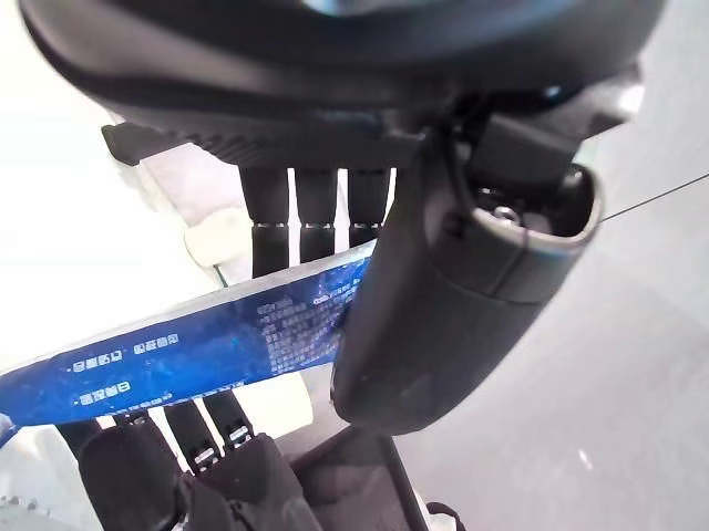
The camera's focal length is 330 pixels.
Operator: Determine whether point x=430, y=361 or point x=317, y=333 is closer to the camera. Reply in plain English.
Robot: The nearer one is point x=430, y=361.
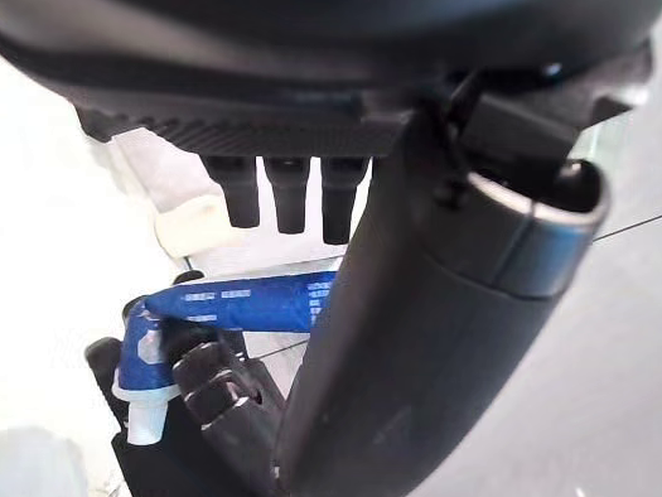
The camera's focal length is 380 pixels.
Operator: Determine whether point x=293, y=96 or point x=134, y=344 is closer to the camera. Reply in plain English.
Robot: The nearer one is point x=293, y=96.
